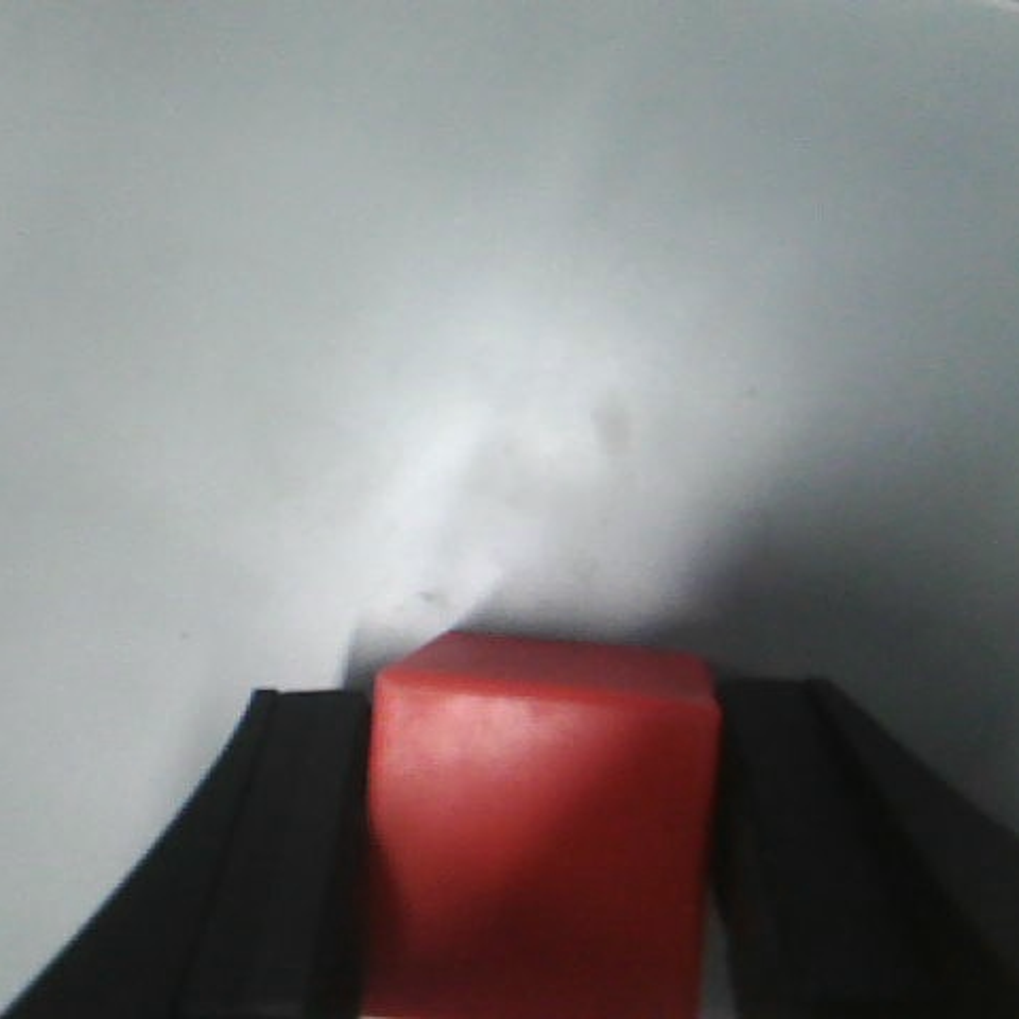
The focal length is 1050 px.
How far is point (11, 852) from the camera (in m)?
0.144
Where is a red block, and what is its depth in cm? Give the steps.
Pixel: (542, 769)
Endpoints: (371, 824), (708, 831)
Apparent size = √((708 − 371)² + (831 − 824)²) = 337 px
Actual size ≈ 3.3 cm
Depth = focal length × actual size / apparent size = 1050 × 3.3 / 337 = 10.3 cm
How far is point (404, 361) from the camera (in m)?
0.143
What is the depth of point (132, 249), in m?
0.147
